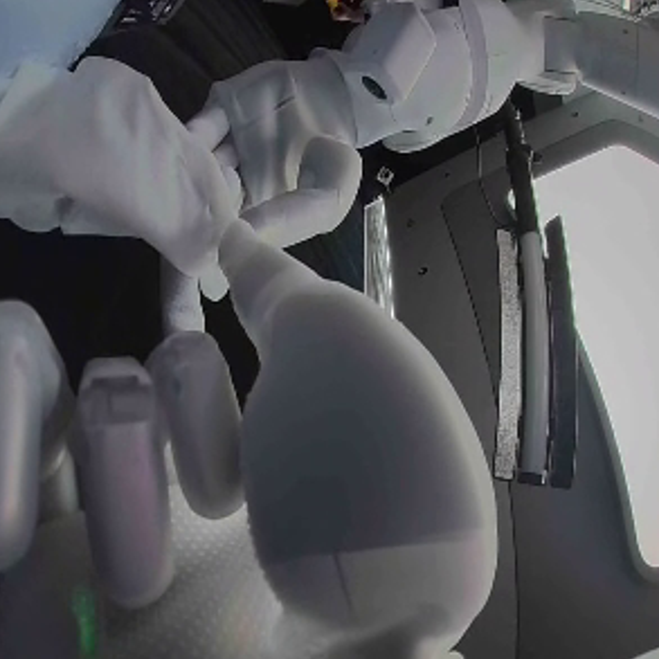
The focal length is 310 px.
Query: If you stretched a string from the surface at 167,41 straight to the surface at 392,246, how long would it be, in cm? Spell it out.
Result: one hundred ninety-two centimetres
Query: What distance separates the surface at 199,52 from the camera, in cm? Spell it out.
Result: one hundred one centimetres
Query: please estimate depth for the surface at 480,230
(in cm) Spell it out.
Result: two hundred six centimetres
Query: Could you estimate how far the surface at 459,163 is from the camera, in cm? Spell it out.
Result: two hundred fifty-five centimetres
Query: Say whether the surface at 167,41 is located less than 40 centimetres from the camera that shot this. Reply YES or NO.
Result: NO
